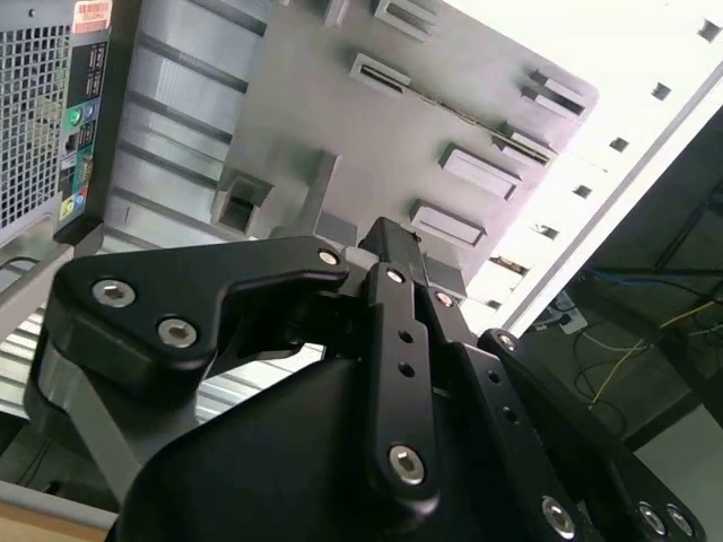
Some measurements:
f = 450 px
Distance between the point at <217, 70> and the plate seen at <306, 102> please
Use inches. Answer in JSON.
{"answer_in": 2.5}
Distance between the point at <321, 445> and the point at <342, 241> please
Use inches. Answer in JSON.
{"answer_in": 10.2}
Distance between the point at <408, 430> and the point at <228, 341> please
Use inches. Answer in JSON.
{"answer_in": 1.8}
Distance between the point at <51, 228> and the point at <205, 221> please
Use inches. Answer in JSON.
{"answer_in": 4.2}
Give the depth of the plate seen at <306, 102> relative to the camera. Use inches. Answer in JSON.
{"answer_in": 12.0}
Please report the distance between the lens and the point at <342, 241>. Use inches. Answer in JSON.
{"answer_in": 12.8}
